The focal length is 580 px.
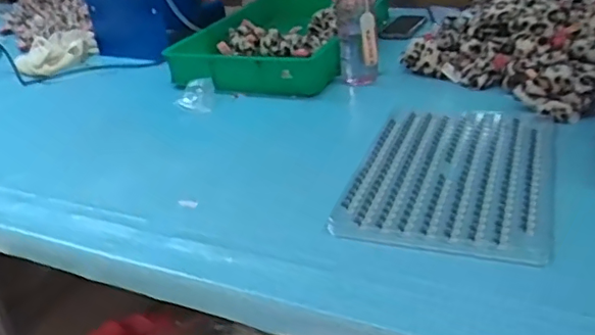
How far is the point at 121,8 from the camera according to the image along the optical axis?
147.5cm

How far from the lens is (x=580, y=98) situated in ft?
3.22

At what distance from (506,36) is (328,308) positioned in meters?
0.73

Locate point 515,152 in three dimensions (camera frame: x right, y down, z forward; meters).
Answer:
(0.328, -0.022, 0.875)

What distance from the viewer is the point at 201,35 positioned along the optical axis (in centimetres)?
133.4

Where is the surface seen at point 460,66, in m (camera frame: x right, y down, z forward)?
(0.320, -0.197, 1.139)

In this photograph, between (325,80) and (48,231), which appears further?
(325,80)

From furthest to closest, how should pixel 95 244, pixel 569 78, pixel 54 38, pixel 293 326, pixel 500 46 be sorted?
pixel 54 38 > pixel 500 46 > pixel 569 78 > pixel 95 244 > pixel 293 326

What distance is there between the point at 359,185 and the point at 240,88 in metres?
0.46

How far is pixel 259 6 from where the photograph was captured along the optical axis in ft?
5.57

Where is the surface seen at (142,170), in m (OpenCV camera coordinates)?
(-0.282, 0.005, 1.043)

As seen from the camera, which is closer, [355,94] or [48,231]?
[48,231]

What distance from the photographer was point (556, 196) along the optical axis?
0.75m

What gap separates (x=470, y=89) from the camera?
1.10 meters

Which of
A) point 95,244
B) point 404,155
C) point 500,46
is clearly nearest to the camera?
point 95,244

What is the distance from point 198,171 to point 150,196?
0.10 m

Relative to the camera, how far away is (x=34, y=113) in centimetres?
123.3

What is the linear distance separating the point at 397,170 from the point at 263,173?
0.29m

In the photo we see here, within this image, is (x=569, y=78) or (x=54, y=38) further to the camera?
(x=54, y=38)

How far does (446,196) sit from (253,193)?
37.9cm

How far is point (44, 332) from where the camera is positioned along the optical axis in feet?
4.80

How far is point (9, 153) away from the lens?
1064 millimetres

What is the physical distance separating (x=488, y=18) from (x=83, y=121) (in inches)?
33.51
